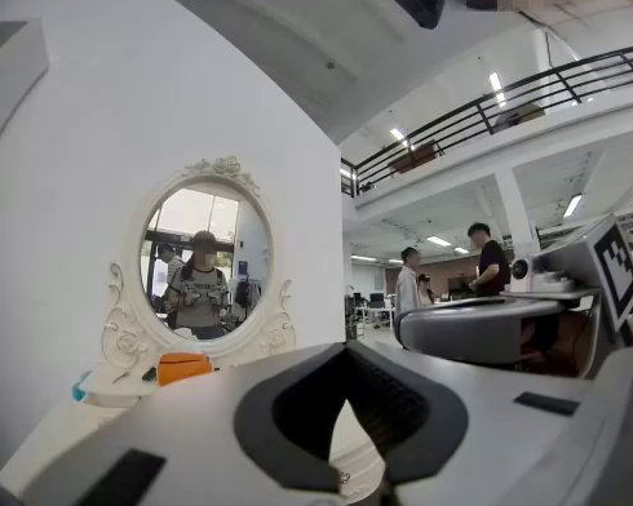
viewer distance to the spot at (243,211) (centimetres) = 73.8
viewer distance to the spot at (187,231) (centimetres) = 61.1
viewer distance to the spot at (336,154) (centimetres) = 113.4
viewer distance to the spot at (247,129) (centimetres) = 75.8
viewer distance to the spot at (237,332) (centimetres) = 64.1
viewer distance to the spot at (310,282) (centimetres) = 88.0
